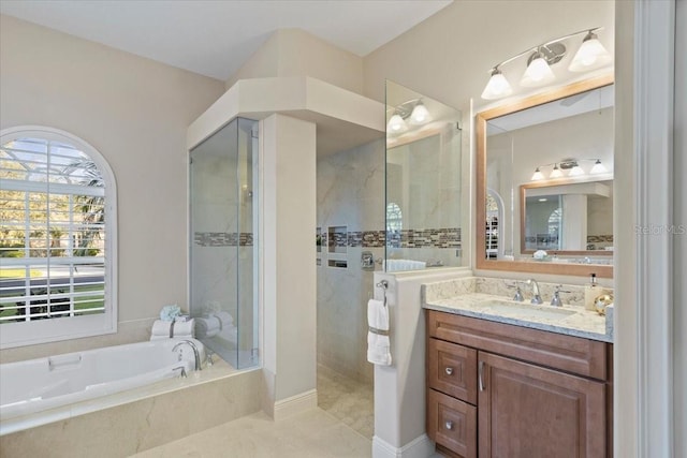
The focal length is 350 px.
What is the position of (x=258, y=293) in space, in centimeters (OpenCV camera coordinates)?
(-65, 49, 263)

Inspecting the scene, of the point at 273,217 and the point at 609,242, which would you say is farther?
the point at 273,217

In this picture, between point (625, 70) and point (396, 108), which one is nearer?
point (625, 70)

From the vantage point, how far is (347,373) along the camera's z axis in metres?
3.28

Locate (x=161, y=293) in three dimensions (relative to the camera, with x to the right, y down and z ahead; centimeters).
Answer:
(-172, 61, 328)

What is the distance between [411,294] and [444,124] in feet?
3.94

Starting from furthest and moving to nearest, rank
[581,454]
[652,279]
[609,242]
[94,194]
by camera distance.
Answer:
[94,194]
[609,242]
[581,454]
[652,279]

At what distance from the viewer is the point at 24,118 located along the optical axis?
267cm

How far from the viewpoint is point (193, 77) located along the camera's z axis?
3.45 metres

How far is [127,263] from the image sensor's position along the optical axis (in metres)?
3.09

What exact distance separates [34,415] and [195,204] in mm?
1935

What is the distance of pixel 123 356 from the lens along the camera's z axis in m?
2.81

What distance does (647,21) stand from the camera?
108 centimetres

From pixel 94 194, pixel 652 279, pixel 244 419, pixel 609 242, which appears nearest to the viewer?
pixel 652 279

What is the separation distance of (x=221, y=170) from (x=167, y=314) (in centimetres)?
140

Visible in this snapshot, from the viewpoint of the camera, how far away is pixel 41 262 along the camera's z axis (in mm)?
2707

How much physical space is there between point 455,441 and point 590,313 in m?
0.95

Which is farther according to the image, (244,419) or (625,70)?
(244,419)

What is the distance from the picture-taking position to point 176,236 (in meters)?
3.37

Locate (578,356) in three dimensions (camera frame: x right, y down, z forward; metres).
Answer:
(0.95, 0.52, 1.41)

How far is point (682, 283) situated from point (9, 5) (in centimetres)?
415

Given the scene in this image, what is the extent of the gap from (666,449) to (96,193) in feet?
12.4

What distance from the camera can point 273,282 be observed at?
8.14ft
